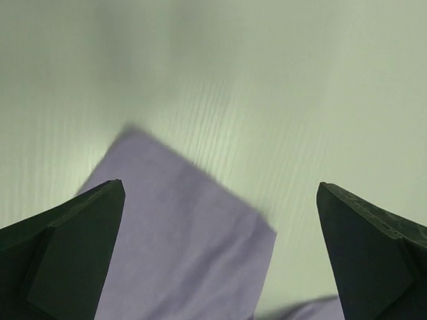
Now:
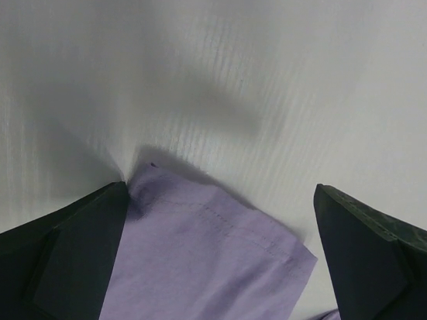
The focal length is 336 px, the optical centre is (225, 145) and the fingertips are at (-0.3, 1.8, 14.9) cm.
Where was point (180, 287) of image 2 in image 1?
[161, 254]
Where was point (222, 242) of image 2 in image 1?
[194, 212]
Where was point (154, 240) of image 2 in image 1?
[140, 204]
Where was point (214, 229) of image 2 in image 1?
[186, 199]
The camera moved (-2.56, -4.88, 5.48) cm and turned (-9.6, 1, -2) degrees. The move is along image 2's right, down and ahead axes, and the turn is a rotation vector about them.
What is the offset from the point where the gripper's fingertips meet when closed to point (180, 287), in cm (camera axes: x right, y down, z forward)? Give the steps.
Same point in image 1: (161, 254)
Lens distortion: small
Without the rotation = (161, 254) rotated by (9.6, -1, 2) degrees = (155, 192)
Disparity in y = 192 − 287 = -95 px
Pixels from centre = 192 − 145 = 47 px
Depth = (focal length × move down − pixels from centre × move ahead) / disparity = (336 × (-4.88) − 47 × 5.48) / (-95) = (-1639.68 − 257.56) / (-95) = -1897.24 / (-95) = 20.0 cm
Right of the camera = (x − centre x) × depth / focal length = (180 − 225) × 20.0 / 336 = -2.7 cm
Down from the camera = (y − centre y) × depth / focal length = (287 − 145) × 20.0 / 336 = 8.5 cm
From the fingertips = (right, down, depth) − fingertips = (-2.7, 8.5, 20.0) − (-0.3, 1.8, 14.9) = (-2.4, 6.7, 5.1) cm
Would the fingertips close on that exact spot? no
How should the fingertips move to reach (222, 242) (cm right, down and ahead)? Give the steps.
Same point in image 1: (194, 212)
Lens distortion: small
Without the rotation = (194, 212) rotated by (9.6, -1, 2) degrees = (187, 154)
Disparity in y = 154 − 242 = -88 px
Pixels from centre = 154 − 145 = 9 px
Depth = (focal length × move down − pixels from centre × move ahead) / disparity = (336 × (-4.88) − 9 × 5.48) / (-88) = (-1639.68 − 49.32) / (-88) = -1689 / (-88) = 19.2 cm
Right of the camera = (x − centre x) × depth / focal length = (222 − 225) × 19.2 / 336 = -0.2 cm
Down from the camera = (y − centre y) × depth / focal length = (242 − 145) × 19.2 / 336 = 5.5 cm
From the fingertips = (right, down, depth) − fingertips = (-0.2, 5.5, 19.2) − (-0.3, 1.8, 14.9) = (0.1, 3.7, 4.3) cm
Would the fingertips close on that exact spot? no
